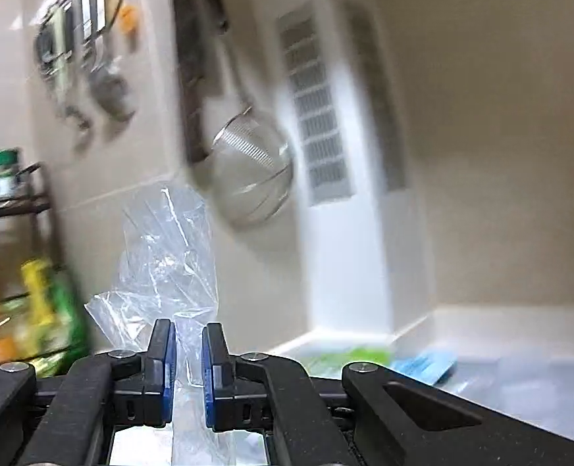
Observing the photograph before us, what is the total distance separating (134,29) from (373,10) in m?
0.399

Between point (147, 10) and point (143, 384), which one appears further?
point (147, 10)

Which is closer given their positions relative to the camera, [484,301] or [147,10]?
[147,10]

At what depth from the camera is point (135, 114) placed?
2.070 ft

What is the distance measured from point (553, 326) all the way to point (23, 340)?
32.92 inches

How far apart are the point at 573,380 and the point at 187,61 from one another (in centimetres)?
61.3

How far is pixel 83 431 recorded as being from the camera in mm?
64

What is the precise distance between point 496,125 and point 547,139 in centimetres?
8.3

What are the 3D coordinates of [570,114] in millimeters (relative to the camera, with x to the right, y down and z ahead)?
(406, -159, 599)

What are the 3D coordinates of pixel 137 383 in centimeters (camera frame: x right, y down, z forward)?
(-2.9, 3.1, 9.3)

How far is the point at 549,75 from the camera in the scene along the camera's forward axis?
609mm

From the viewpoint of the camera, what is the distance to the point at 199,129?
0.625 meters

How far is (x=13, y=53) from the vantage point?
0.877 m

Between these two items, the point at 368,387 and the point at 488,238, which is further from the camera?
the point at 488,238

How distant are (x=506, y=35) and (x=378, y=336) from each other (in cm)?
48.0

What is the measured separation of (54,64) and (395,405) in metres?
0.853

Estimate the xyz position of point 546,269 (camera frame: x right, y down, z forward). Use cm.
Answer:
(38.3, 5.2, 65.1)

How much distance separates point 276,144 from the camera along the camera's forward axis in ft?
2.188

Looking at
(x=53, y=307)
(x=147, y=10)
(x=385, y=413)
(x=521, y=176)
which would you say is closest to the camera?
(x=385, y=413)

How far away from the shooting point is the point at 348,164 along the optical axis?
0.691 meters

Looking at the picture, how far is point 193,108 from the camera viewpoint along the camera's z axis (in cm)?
62.3

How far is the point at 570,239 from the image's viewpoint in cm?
62.2

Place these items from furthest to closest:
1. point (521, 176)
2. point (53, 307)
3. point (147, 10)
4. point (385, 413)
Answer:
point (53, 307) → point (521, 176) → point (147, 10) → point (385, 413)
